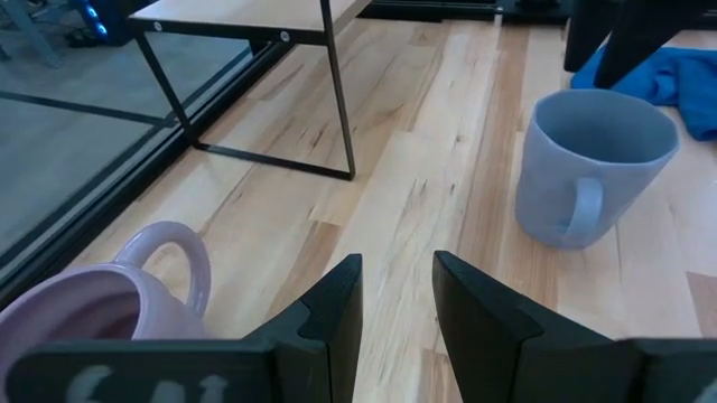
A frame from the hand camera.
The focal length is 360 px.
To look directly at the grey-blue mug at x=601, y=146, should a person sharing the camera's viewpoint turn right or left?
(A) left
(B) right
B

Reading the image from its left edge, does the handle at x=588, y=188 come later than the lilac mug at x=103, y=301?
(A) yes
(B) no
A

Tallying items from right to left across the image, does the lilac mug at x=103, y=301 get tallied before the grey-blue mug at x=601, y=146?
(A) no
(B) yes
A

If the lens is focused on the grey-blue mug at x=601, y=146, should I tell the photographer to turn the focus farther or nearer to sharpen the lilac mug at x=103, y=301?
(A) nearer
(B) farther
A

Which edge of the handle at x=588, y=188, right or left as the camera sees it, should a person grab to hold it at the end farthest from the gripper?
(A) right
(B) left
A

